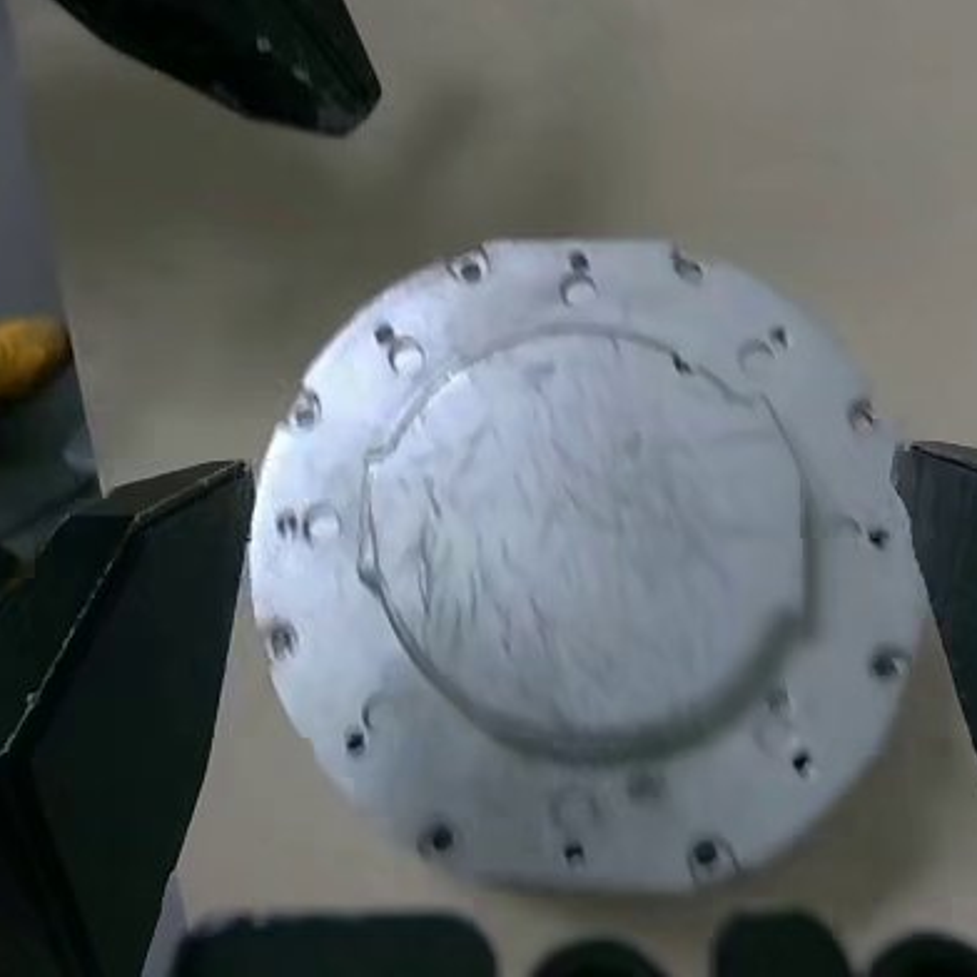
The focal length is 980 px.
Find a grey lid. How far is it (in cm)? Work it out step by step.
Pixel: (586, 554)
Edge pixels: (586, 240), (586, 891)
Apparent span = 891 - 240 = 651 px
Physical span ~ 8.3 cm
Distance = focal length * physical span / apparent span = 980 * 8.3 / 651 = 12.5 cm
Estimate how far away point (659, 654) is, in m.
0.118
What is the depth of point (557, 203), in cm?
19.9
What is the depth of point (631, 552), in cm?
12.2
